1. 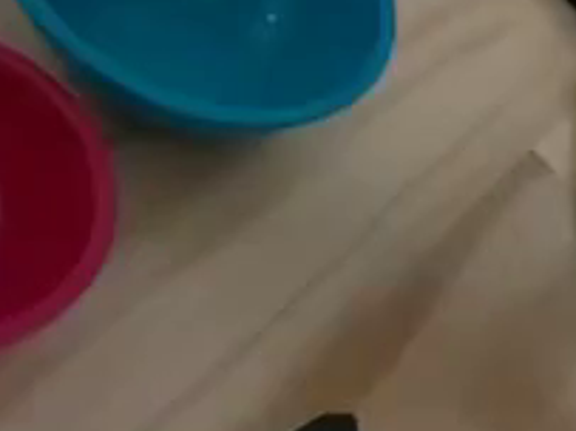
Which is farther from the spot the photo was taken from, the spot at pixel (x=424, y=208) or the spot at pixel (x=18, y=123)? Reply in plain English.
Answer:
Measured from the camera, the farther of the spot at pixel (x=424, y=208) and the spot at pixel (x=18, y=123) is the spot at pixel (x=424, y=208).
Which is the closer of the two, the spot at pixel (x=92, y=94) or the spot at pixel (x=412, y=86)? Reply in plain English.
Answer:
Of the spot at pixel (x=412, y=86) and the spot at pixel (x=92, y=94), the one nearer the lens is the spot at pixel (x=92, y=94).
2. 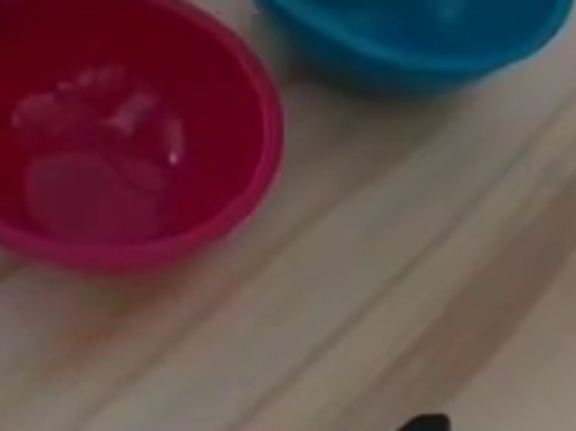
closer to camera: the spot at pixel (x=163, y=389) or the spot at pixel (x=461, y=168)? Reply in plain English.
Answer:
Between the spot at pixel (x=163, y=389) and the spot at pixel (x=461, y=168), the one that comes first in depth is the spot at pixel (x=163, y=389).
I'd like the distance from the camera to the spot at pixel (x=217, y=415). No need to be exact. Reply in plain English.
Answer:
From where the picture was taken, the spot at pixel (x=217, y=415) is about 0.33 metres away.
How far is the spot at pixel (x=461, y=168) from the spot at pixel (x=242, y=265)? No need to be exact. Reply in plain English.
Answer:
Going straight from the spot at pixel (x=461, y=168) to the spot at pixel (x=242, y=265) covers 0.11 metres.
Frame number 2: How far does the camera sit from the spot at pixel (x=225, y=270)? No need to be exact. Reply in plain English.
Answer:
In camera coordinates, the spot at pixel (x=225, y=270) has a depth of 0.37 metres.
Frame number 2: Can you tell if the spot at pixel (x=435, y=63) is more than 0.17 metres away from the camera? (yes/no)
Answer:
yes
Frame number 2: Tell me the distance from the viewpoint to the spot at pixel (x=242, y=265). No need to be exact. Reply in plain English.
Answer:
The camera depth at the spot at pixel (x=242, y=265) is 0.37 metres.
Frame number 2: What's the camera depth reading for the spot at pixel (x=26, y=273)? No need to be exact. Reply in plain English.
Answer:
The camera depth at the spot at pixel (x=26, y=273) is 0.35 metres.
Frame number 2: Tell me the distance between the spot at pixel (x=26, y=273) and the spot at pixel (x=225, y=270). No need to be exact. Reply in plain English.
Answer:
A string stretched from the spot at pixel (x=26, y=273) to the spot at pixel (x=225, y=270) would measure 0.07 metres.
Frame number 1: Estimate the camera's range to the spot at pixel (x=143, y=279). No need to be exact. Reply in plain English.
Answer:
Seen from the camera, the spot at pixel (x=143, y=279) lies at a depth of 0.38 metres.
